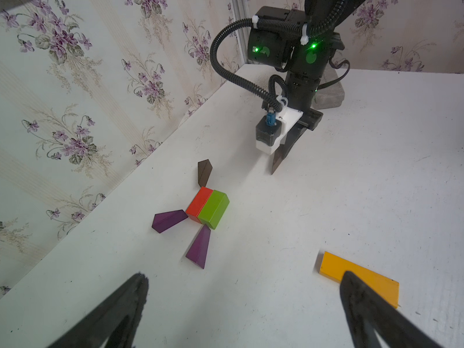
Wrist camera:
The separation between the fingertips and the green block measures 10.6 inches.
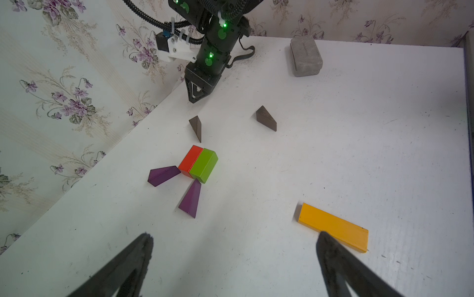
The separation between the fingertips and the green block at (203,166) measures 9.9 inches.
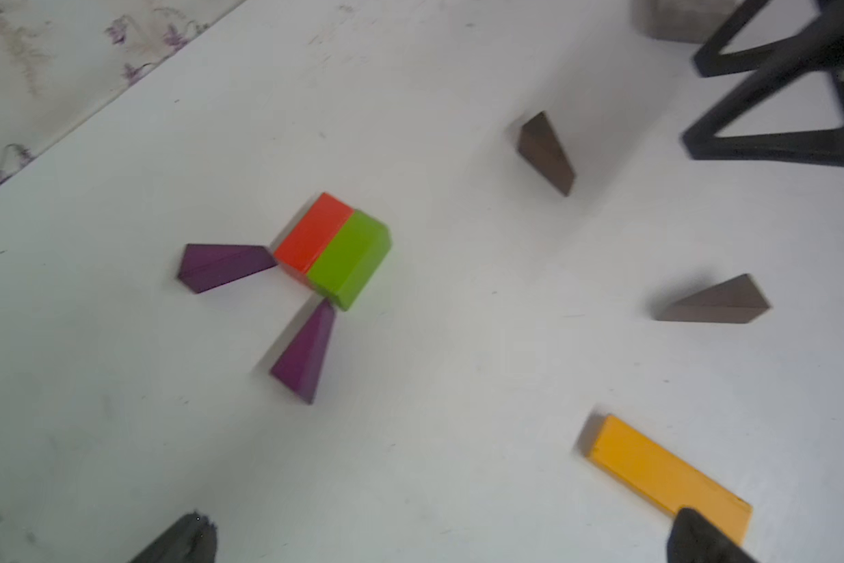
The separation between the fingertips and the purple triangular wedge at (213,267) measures 11.3 inches.
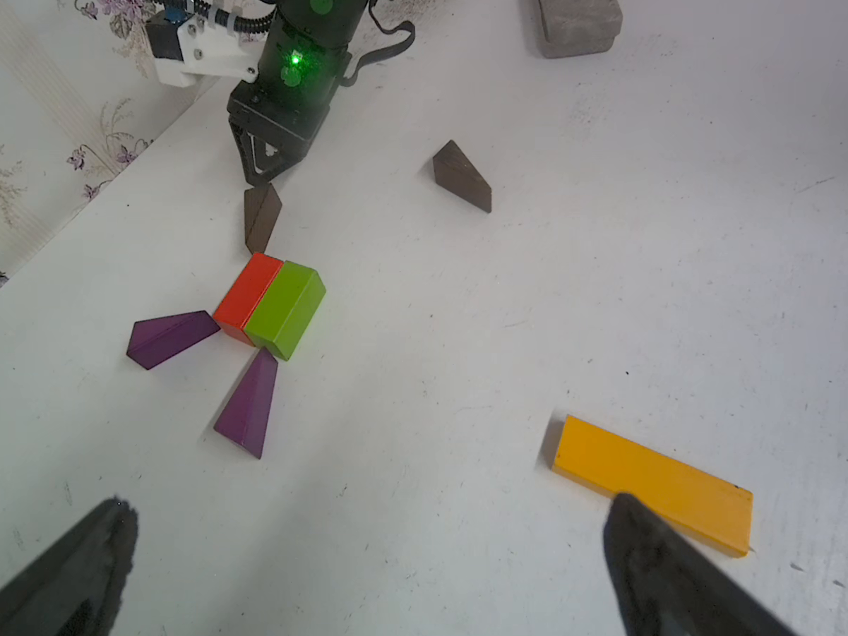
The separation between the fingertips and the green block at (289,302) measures 10.1 inches.
